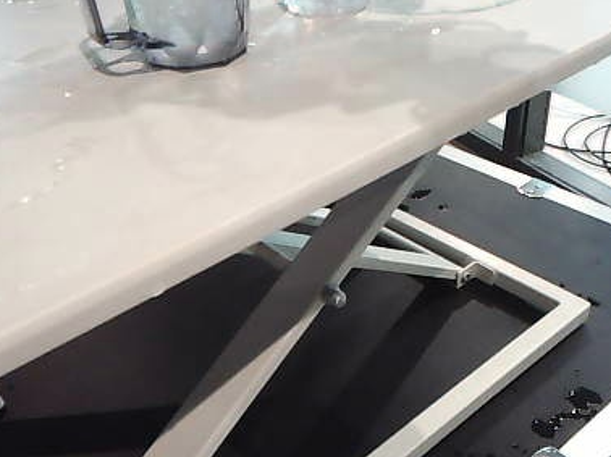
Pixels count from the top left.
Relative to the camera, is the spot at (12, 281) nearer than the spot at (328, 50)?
yes

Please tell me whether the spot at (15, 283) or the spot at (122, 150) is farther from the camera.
the spot at (122, 150)

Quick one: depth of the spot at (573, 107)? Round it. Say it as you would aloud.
two hundred one centimetres

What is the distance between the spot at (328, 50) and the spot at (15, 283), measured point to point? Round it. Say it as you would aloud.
twenty-five centimetres

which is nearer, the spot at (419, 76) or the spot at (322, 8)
the spot at (419, 76)

